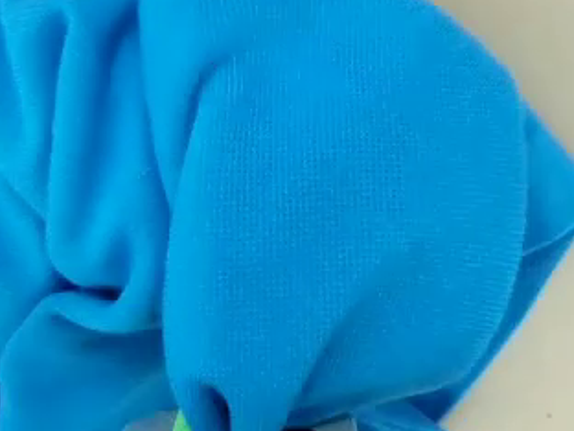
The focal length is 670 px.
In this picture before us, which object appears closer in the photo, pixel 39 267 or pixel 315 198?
pixel 315 198

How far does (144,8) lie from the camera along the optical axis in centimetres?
10.6

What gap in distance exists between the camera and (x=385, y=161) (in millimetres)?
108

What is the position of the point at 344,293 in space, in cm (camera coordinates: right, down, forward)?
(0.9, 1.3, 10.8)

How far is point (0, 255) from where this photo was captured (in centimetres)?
12.5

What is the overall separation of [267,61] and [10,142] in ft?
0.17

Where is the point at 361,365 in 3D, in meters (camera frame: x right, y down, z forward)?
(0.013, 0.026, 0.115)

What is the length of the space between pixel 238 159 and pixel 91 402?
0.213ft

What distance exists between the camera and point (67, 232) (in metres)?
0.12

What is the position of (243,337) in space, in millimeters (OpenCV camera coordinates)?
(-7, 19, 103)

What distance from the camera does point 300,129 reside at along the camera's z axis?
104mm

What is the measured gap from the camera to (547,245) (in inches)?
6.13

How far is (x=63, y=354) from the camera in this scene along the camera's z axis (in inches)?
5.06

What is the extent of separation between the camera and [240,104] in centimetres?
10.2

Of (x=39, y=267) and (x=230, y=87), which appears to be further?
(x=39, y=267)

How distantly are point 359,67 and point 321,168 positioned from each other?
0.058 feet

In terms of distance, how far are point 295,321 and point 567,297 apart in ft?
0.35

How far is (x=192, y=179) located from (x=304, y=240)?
0.065ft

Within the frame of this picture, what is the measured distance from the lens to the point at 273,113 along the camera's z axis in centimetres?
10.3

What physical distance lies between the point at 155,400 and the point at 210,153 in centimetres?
5.9
